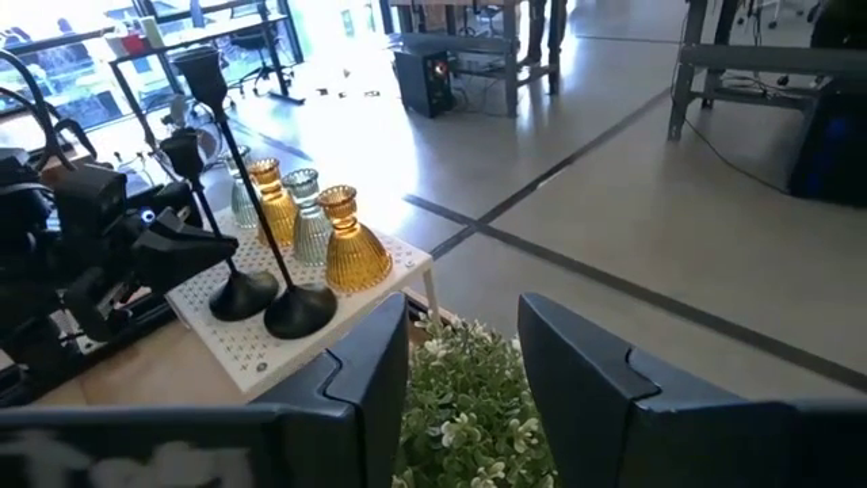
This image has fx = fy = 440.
| potted plant position in the image | column 468, row 393 |
